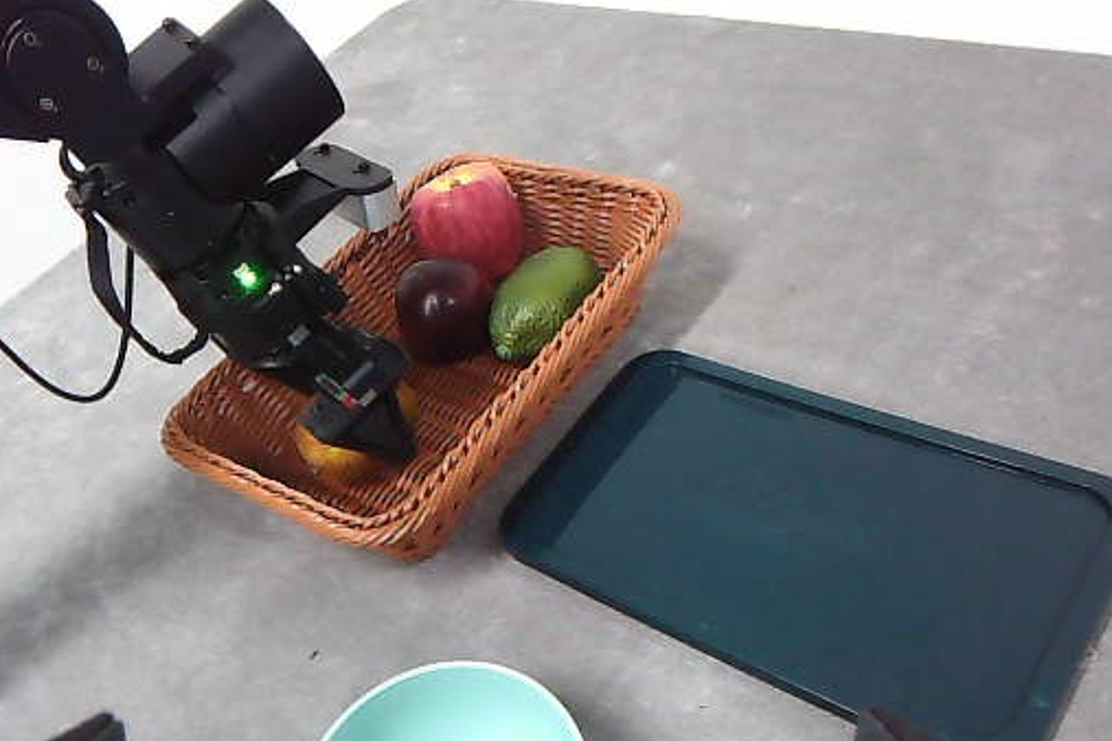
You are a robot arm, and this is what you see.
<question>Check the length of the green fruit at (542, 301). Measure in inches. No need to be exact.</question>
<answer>3 in</answer>
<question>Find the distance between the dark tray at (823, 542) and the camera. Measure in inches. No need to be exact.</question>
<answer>19 in</answer>
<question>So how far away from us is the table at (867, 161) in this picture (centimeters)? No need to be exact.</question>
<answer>65 cm</answer>
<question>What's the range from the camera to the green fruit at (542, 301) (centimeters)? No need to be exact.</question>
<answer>55 cm</answer>
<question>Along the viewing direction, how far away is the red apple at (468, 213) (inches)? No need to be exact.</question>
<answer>23 in</answer>
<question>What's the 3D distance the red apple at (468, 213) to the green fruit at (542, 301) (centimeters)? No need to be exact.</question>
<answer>9 cm</answer>
